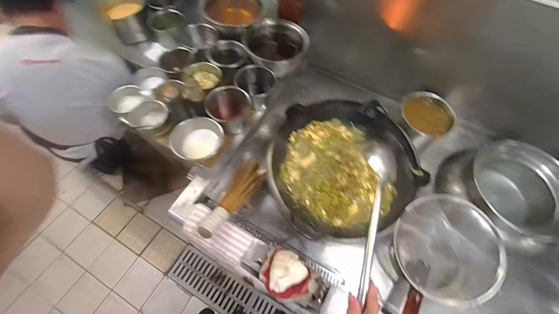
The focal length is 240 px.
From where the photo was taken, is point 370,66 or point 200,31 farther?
point 370,66

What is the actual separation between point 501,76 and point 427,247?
862mm

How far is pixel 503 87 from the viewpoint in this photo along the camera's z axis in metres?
1.04

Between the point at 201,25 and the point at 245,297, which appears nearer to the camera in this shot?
the point at 201,25

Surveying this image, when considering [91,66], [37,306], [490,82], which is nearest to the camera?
[91,66]

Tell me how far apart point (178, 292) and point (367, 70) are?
5.339 ft

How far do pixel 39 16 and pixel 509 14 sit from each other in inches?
69.88

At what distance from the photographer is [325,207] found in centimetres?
70.1

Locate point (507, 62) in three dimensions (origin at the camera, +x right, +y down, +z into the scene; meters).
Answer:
(0.975, -0.402, 1.014)

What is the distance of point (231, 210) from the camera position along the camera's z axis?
75.9 cm

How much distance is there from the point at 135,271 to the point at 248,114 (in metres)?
1.16

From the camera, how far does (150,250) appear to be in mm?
1408

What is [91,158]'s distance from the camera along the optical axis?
1.12 meters

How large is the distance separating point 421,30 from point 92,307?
2.22m

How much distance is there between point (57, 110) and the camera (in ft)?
3.06

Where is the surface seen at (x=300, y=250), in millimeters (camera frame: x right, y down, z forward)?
(67, 301, 765)

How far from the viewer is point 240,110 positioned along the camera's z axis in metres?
0.87

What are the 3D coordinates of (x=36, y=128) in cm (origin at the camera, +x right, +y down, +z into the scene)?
(-94.4, -11.0, 92.1)

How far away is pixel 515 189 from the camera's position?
81.1 centimetres

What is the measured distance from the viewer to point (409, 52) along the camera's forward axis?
4.013 feet

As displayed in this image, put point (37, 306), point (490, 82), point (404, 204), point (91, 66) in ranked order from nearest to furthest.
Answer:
1. point (404, 204)
2. point (91, 66)
3. point (490, 82)
4. point (37, 306)

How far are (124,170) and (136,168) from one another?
7.0 cm
